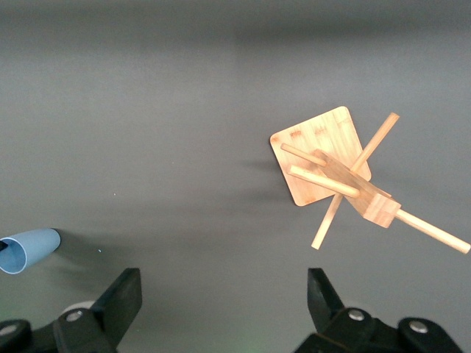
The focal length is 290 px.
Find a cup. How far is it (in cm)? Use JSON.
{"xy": [29, 251], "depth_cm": 58.5}
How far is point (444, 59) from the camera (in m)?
0.518
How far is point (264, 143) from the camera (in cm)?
58.5
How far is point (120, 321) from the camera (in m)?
0.128
